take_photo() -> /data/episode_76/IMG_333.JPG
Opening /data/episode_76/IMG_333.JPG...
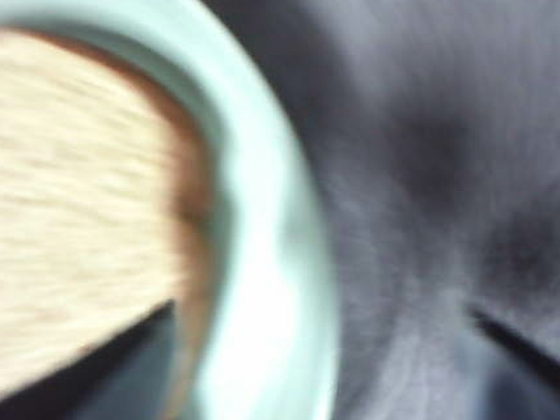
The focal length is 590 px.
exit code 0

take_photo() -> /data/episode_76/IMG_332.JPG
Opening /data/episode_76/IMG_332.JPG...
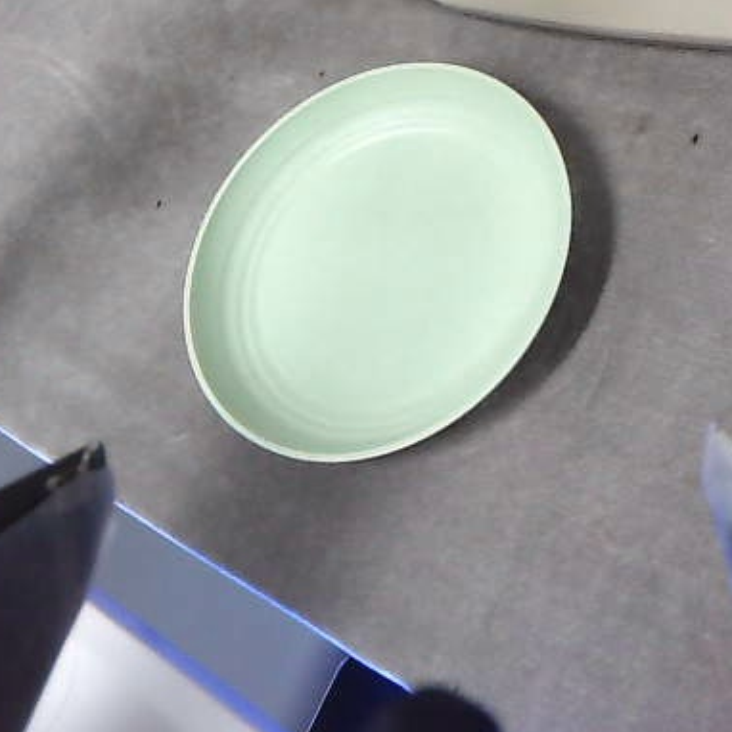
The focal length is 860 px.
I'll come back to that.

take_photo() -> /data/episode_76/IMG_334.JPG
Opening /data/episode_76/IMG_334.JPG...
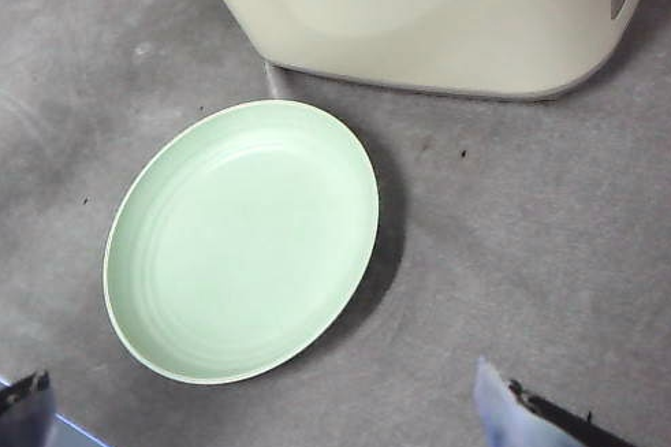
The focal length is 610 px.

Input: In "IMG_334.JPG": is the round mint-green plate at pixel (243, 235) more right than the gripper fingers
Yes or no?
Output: no
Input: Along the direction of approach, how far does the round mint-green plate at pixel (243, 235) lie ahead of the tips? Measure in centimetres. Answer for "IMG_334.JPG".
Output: ~27.7 cm
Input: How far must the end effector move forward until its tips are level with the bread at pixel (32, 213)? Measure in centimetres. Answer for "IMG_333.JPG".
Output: ~4.3 cm
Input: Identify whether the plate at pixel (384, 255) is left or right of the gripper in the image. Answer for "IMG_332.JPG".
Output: left
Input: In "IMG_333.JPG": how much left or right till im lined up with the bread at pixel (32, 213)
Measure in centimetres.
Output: left by 8.2 cm
